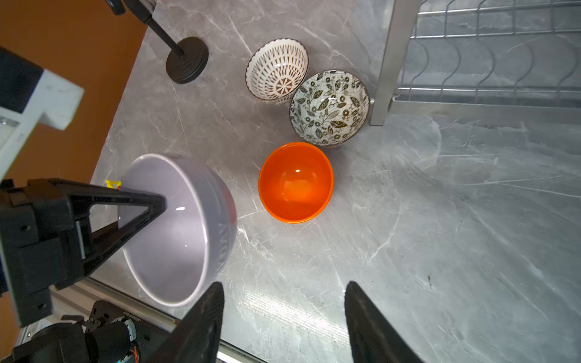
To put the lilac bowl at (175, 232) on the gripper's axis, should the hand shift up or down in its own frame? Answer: In gripper coordinates, the vertical direction toward the lilac bowl at (175, 232) is down.
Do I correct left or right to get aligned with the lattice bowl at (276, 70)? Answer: Left, as far as I can tell.
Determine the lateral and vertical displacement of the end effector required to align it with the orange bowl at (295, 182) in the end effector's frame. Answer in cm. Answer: It's 1.6 cm right and 6.6 cm down in the gripper's frame.
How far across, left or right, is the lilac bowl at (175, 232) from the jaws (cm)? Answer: 11.5 cm left, more or less.
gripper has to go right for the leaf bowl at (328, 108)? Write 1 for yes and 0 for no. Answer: 1
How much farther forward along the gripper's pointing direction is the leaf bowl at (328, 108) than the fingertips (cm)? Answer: Around 29.9 cm to go.
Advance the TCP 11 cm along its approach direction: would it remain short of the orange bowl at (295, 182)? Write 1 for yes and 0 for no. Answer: 1
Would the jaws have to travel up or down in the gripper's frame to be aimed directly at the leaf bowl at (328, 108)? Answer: For pointing at the leaf bowl at (328, 108), the required vertical shift in the gripper's own frame is up.
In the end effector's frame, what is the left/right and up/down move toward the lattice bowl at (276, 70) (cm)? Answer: Move 1.9 cm left and 8.4 cm up.
